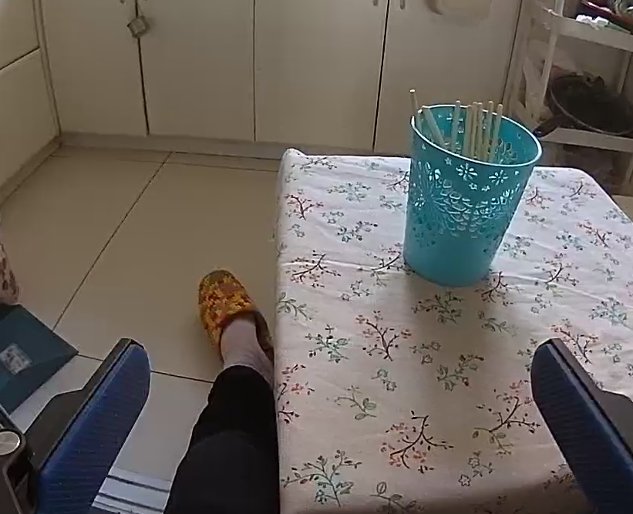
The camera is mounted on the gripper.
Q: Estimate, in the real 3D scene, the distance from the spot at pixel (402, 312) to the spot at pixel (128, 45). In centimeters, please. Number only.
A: 124.4
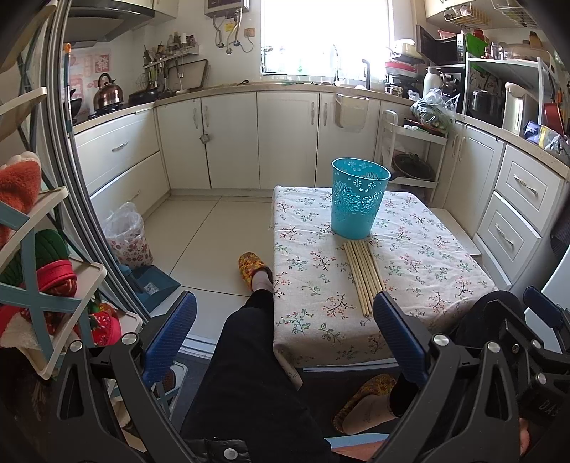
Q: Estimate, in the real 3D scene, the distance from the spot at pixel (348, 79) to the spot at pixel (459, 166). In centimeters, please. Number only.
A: 109.9
